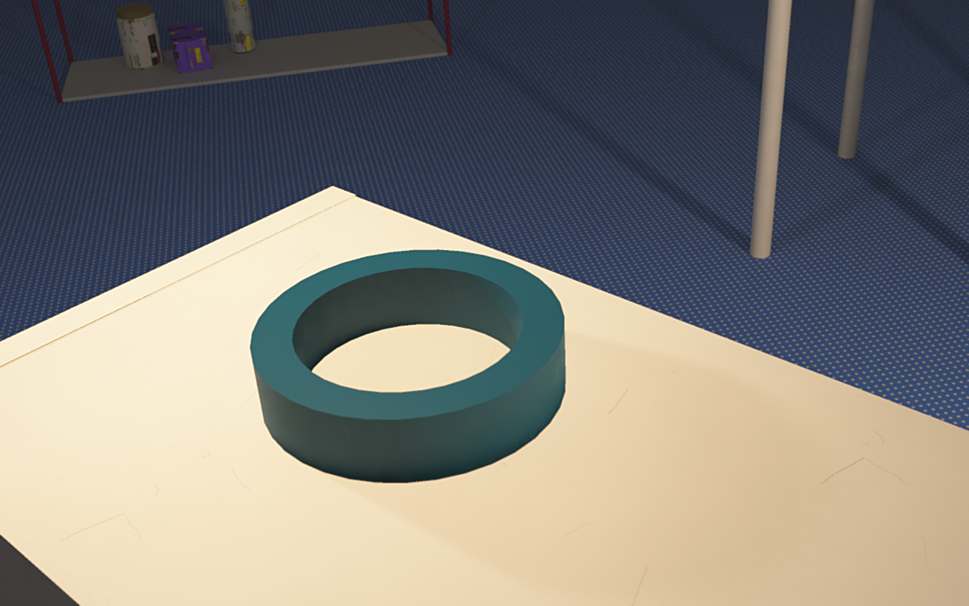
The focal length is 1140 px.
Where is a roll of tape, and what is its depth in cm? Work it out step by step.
Position in the image: (417, 419)
Opposite edges: (256, 381), (565, 350)
Size in the image = √((565 − 256)² + (381 − 350)²) = 311 px
Physical size ≈ 9.7 cm
Depth = focal length × physical size / size in the image = 1140 × 9.7 / 311 = 35.6 cm
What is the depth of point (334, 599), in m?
0.304
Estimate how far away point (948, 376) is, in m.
1.342
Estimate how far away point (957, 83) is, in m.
2.126
